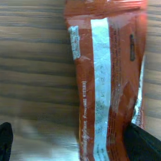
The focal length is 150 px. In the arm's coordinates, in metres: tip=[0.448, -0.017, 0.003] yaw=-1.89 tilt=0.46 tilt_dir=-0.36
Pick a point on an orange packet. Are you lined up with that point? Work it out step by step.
Orange packet: at (108, 82)
Where the gripper would land: (66, 125)
Offset right in the image ≈ 0.027 m
Offset up in the image ≈ 0.031 m
Image right, in the arm's axes = (cos(yaw), sin(yaw)) = (cos(-1.89), sin(-1.89)) = (-0.314, -0.949)
Image up, in the arm's axes = (-sin(yaw), cos(yaw)) = (0.949, -0.314)
Move = offset right * image right + offset up * image up = 0.027 * (-0.314, -0.949) + 0.031 * (0.949, -0.314) = (0.021, -0.035) m
Target = tip + move = (0.448, -0.017) + (0.021, -0.035) = (0.469, -0.052) m
Length of the move = sqrt(0.021^2 + (-0.035)^2) = 0.041 m
Lined up (within 0.02 m)? 0.041 >= 0.02, so no
